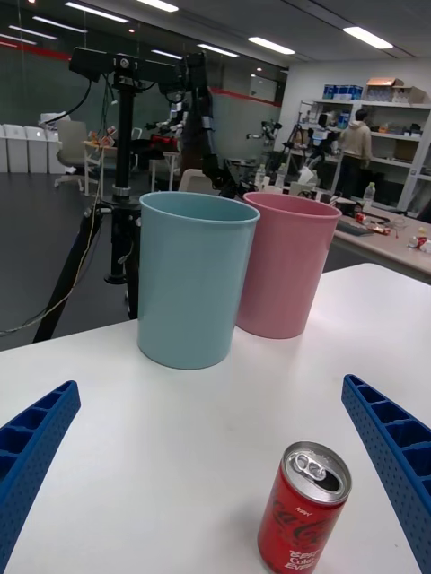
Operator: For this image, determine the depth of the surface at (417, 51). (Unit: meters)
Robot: 5.747m
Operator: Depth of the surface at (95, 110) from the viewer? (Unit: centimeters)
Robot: 620.0cm
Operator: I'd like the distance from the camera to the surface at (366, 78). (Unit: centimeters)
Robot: 649.9cm
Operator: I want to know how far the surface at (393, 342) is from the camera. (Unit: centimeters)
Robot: 66.3cm
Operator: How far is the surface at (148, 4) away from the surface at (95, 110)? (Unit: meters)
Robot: 1.903m
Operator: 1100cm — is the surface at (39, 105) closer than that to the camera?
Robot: Yep
